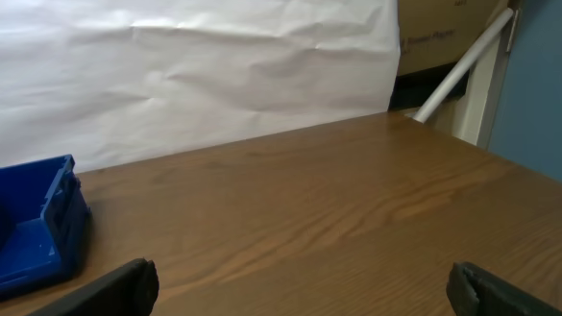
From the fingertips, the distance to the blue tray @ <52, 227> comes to 32 cm.
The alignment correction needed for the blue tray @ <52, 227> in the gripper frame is 25 cm to the left and 12 cm down.
